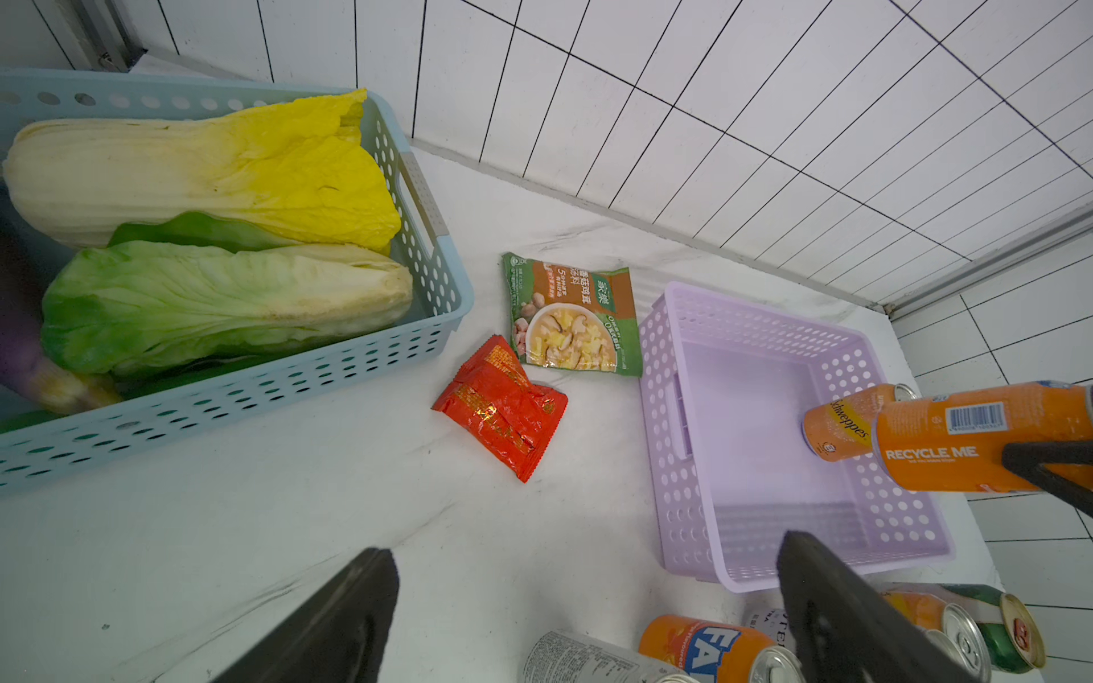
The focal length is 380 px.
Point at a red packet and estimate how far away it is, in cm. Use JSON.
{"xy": [502, 408], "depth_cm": 32.3}
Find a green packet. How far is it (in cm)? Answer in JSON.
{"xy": [573, 320], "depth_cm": 40.6}
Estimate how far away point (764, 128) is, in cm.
45.5
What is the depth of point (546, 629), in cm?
29.2
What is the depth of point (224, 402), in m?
0.228
